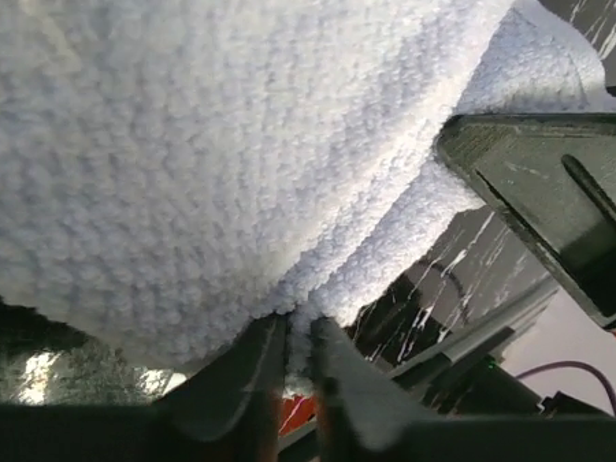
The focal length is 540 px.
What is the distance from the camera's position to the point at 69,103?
7.5cm

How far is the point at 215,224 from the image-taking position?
10.4cm

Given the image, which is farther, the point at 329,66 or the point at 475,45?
the point at 475,45

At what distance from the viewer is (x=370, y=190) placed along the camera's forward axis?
0.461 feet

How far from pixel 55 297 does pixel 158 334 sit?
0.98 inches

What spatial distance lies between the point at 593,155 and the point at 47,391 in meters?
0.15

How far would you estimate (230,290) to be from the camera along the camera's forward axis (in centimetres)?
11.5

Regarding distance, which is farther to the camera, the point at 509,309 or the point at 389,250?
the point at 509,309

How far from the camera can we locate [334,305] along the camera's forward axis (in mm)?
141

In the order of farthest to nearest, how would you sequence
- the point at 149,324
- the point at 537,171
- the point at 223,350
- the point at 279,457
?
1. the point at 279,457
2. the point at 537,171
3. the point at 223,350
4. the point at 149,324

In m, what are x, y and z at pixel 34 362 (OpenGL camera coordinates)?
(-0.053, -0.026, -0.102)

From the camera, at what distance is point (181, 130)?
90mm

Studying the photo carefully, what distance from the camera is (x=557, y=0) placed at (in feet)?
0.63

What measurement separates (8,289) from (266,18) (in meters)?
0.06

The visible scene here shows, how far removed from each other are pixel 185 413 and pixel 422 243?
105 millimetres

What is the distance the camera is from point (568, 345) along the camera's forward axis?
28.61 inches

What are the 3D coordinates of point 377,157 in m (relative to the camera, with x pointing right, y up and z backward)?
(0.017, 0.018, -0.133)

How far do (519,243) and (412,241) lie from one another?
0.24 m

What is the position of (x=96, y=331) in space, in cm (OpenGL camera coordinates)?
(-3.7, -1.7, -9.1)

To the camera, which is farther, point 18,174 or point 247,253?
point 247,253

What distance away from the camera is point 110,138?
8.1 centimetres

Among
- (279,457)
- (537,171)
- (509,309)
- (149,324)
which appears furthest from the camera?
(509,309)

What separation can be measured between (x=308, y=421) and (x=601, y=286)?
0.14 meters
